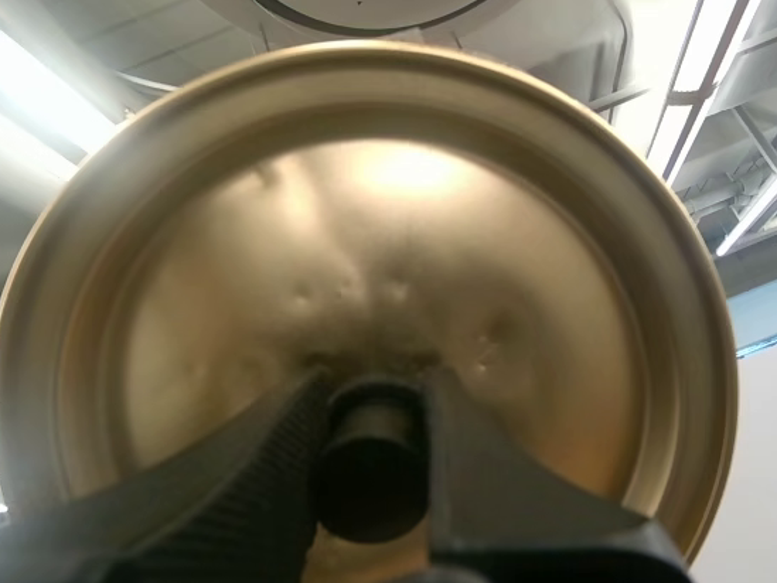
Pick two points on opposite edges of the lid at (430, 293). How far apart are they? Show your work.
Physical size ~ 16.1 cm
Edge pixels: (17, 267), (724, 312)
Apparent size = sqrt((724 - 17)**2 + (312 - 267)**2) = 708 px
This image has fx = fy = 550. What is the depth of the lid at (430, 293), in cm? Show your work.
Distance from the camera = focal length * physical size / apparent size = 550 * 16.1 / 708 = 12.5 cm
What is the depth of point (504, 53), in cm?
181.8
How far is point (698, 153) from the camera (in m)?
3.446
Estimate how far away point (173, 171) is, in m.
0.124
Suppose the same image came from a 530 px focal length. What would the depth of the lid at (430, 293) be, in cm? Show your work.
Distance from the camera = focal length * physical size / apparent size = 530 * 16.1 / 708 = 12.1 cm
